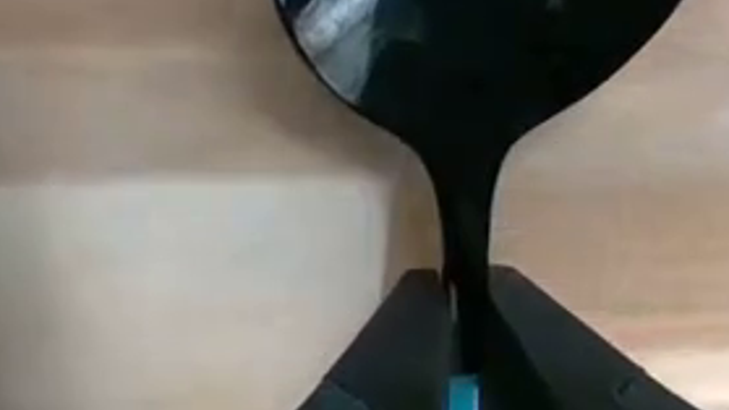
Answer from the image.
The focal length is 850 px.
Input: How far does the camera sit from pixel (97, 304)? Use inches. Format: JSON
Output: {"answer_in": 4.4}
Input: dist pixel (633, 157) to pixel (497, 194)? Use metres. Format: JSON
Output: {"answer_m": 0.019}
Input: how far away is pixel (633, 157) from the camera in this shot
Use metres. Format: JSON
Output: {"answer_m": 0.112}
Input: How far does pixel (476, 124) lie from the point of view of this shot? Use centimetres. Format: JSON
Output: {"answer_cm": 9.8}
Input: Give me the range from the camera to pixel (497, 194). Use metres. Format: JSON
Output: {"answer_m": 0.112}
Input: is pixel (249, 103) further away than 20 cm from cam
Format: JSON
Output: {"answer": false}
